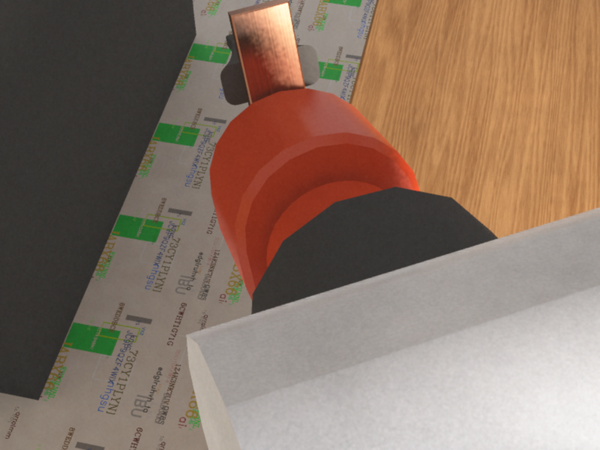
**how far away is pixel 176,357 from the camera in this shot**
about 129.3cm

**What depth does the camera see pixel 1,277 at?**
about 108.2cm

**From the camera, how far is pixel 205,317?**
about 133.1cm

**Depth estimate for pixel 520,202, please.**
about 58.8cm

